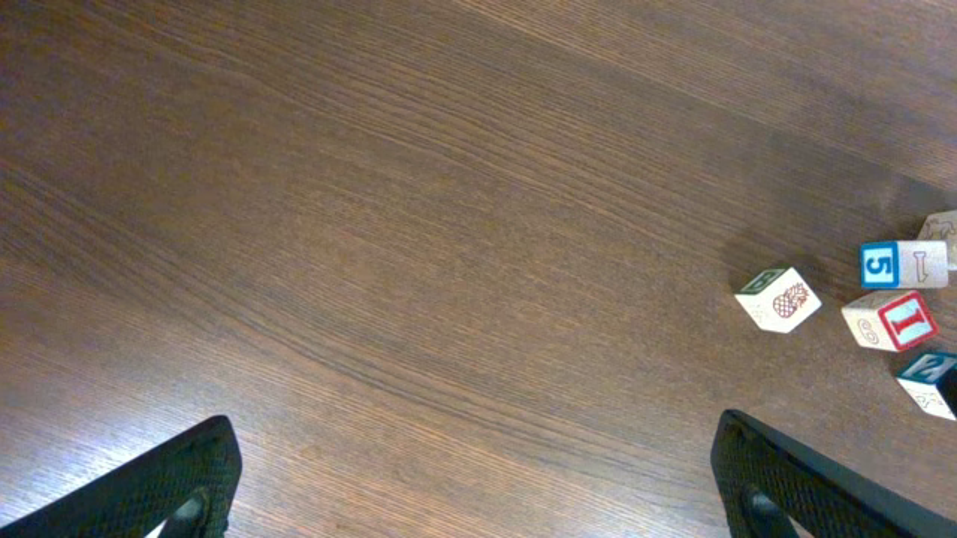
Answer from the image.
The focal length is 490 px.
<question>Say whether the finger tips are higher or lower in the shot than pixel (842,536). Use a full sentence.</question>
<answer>The finger tips are higher in the shot.</answer>
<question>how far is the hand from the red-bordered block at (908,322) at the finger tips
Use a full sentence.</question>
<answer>The distance from the fingertips to the red-bordered block at (908,322) is 33.9 cm.</answer>
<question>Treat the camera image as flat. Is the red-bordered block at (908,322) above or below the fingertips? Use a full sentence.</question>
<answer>The red-bordered block at (908,322) appears above the fingertips in the camera image.</answer>
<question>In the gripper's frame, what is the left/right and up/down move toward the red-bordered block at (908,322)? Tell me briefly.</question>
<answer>Go 26.9 cm to the right and 9.0 cm down.</answer>
